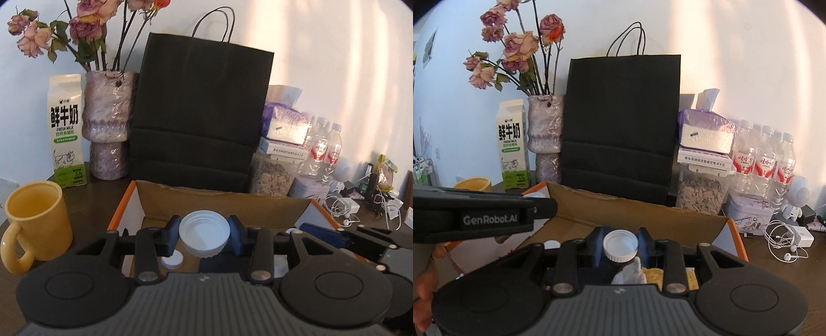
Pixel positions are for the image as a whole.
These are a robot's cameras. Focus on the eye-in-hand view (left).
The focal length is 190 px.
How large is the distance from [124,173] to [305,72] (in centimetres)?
55.0

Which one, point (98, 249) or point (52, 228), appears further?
point (52, 228)

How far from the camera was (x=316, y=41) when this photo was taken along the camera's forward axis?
1.296 ft

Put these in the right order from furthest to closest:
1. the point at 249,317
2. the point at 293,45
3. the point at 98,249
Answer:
the point at 293,45
the point at 98,249
the point at 249,317

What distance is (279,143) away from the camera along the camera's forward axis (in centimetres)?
35.6

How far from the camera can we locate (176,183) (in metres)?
0.417

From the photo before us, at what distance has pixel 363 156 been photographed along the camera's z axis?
56.0cm

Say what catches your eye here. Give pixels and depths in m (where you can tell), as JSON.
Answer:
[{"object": "yellow mug", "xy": [36, 219]}, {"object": "open cardboard box", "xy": [222, 206], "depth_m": 0.316}, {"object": "wide white cap", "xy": [204, 236]}, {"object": "bench", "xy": [87, 196], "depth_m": 0.337}, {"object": "small white cap", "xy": [172, 260]}]

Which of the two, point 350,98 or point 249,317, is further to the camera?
point 350,98

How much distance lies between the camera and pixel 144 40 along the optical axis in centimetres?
37.2

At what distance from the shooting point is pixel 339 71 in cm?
43.2

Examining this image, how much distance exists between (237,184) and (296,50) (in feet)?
1.326

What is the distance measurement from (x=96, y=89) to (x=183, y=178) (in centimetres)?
26.3

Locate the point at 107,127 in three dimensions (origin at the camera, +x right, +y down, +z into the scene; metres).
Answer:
(-0.197, -0.092, 0.347)

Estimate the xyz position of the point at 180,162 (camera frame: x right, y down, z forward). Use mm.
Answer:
(-52, -22, 400)

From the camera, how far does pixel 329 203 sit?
0.465m

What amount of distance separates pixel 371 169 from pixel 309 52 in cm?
50.0

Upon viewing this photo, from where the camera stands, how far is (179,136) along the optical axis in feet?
1.244
